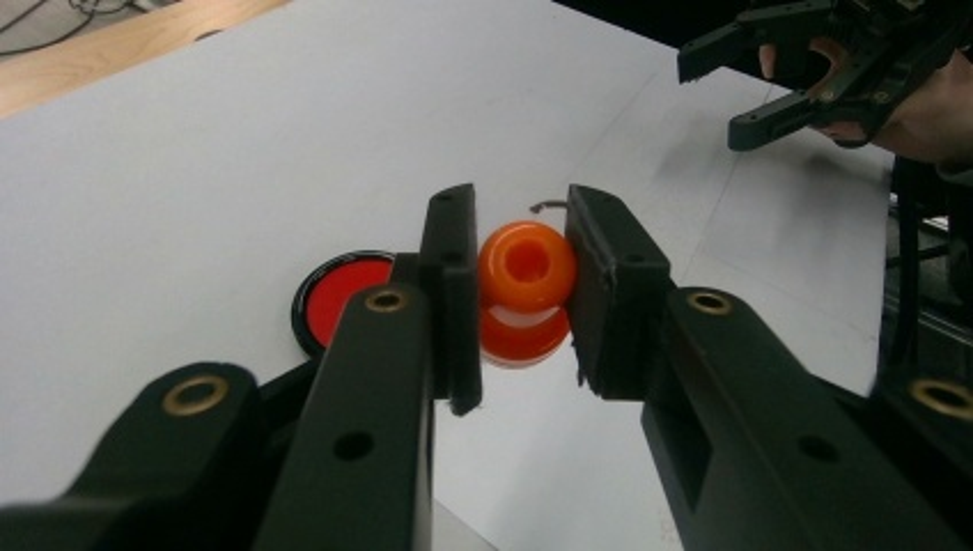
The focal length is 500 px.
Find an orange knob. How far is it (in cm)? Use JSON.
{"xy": [524, 269], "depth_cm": 10.7}
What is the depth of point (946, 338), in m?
1.164
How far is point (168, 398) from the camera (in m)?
0.059
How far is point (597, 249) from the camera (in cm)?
9.1
